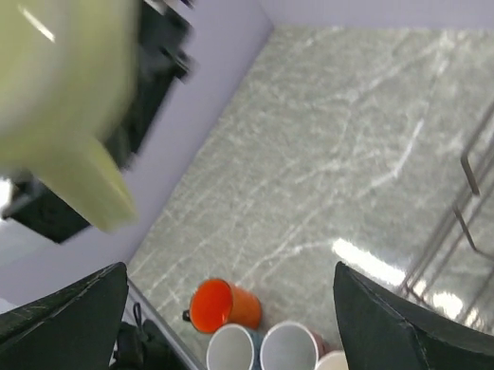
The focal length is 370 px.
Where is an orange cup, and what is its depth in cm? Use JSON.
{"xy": [218, 304], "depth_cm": 61.8}
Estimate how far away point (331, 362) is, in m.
0.414
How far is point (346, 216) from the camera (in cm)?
59.5
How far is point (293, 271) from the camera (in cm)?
61.7
